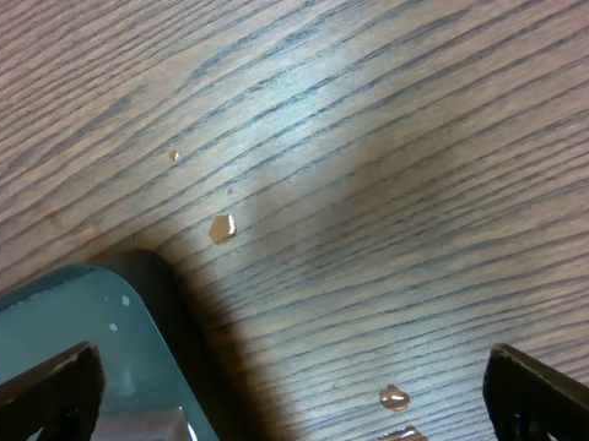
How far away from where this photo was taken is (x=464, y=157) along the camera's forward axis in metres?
0.172

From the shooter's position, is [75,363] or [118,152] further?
[118,152]

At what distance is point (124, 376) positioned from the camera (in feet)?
0.699

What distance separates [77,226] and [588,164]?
0.778 ft

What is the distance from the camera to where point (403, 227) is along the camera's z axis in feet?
0.596

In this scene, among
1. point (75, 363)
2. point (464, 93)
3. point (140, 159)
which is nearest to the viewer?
point (75, 363)

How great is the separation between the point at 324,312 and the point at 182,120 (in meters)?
0.114

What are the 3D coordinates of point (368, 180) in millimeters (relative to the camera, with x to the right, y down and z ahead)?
(33, -18, 179)

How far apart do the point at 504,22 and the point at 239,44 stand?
109mm

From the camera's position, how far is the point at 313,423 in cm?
21.1

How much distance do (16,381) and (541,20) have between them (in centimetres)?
20.4

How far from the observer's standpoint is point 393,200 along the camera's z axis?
0.179 metres

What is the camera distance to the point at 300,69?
6.73 inches

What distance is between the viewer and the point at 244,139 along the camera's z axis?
0.591 ft

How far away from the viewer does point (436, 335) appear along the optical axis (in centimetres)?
19.2

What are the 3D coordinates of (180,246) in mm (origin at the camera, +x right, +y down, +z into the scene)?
(-56, 13, 196)
